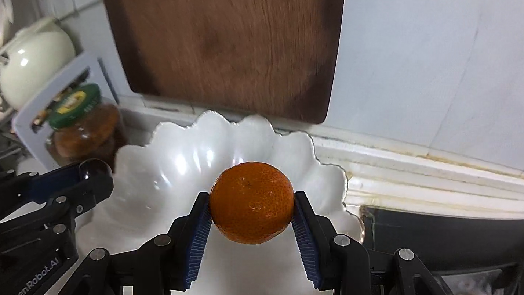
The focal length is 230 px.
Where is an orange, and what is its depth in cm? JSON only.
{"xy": [251, 197], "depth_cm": 10.0}
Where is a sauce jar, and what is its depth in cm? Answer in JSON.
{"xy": [86, 123], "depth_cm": 20.9}
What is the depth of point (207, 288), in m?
0.19
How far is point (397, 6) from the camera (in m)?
0.14
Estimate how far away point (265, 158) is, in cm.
28.0
